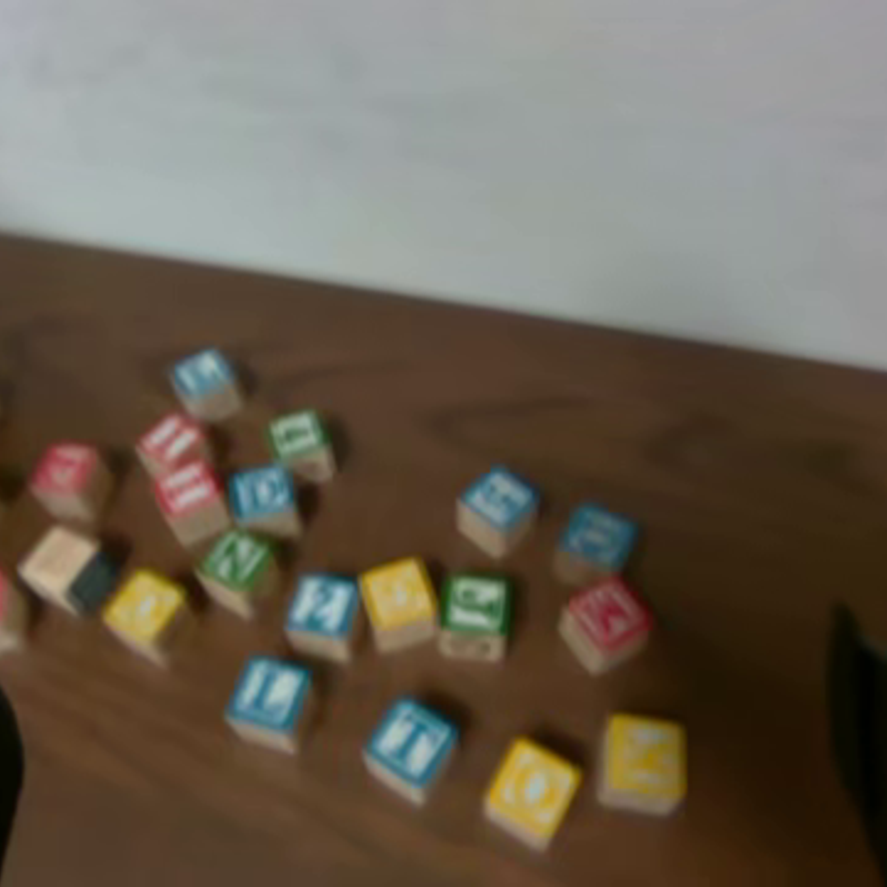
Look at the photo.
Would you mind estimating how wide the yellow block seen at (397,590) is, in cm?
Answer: 3.1 cm
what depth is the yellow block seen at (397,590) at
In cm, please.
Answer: 39.3 cm
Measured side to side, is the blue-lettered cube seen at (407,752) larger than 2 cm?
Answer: yes
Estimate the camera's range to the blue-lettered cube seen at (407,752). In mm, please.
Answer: 346 mm
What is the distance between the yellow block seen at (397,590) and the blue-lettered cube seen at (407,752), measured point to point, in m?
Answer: 0.078 m
